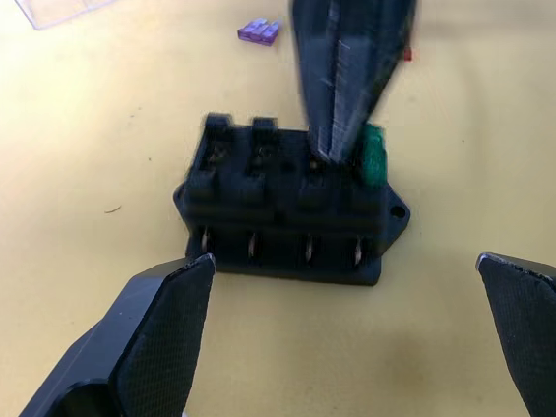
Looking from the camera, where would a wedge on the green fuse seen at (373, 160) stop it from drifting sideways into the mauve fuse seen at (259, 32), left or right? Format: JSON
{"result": "left"}
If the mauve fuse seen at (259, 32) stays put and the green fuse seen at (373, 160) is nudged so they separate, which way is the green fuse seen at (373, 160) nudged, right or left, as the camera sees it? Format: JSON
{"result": "right"}
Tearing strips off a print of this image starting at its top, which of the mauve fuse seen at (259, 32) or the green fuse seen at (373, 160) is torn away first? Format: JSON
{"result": "the mauve fuse"}
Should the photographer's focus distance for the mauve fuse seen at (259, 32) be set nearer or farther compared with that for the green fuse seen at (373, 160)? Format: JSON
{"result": "farther"}
